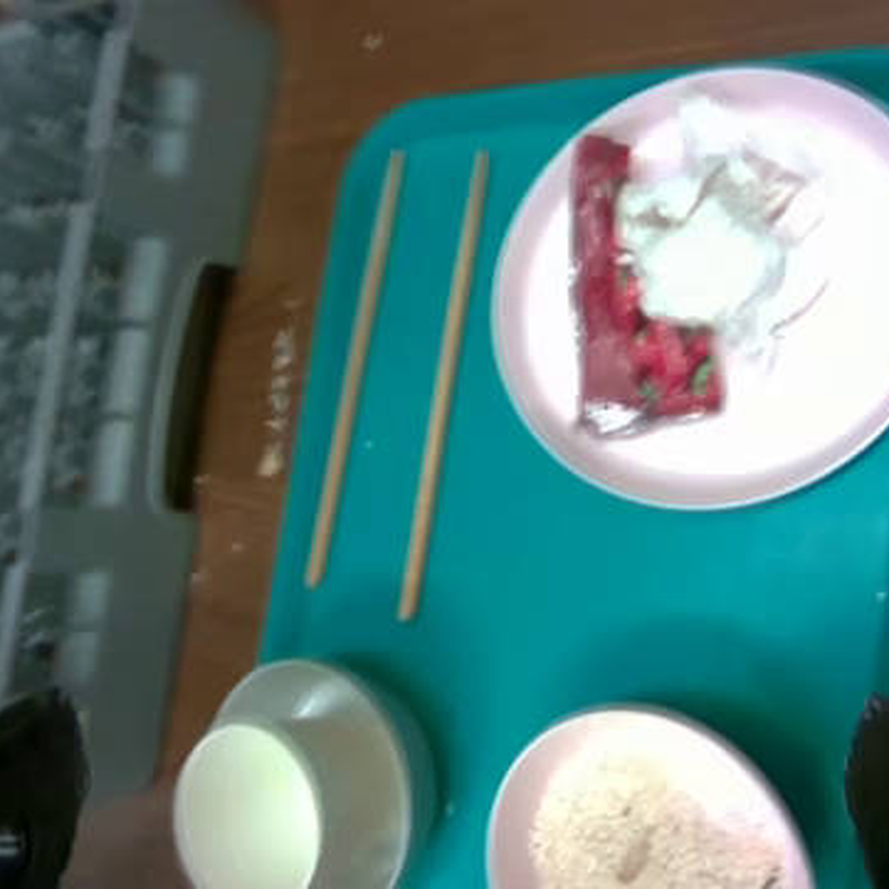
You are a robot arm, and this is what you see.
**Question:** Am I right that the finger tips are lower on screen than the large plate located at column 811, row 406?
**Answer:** yes

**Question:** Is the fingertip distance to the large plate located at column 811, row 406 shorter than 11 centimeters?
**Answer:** no

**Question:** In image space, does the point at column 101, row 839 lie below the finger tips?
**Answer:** yes

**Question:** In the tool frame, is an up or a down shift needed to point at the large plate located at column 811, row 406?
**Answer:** down

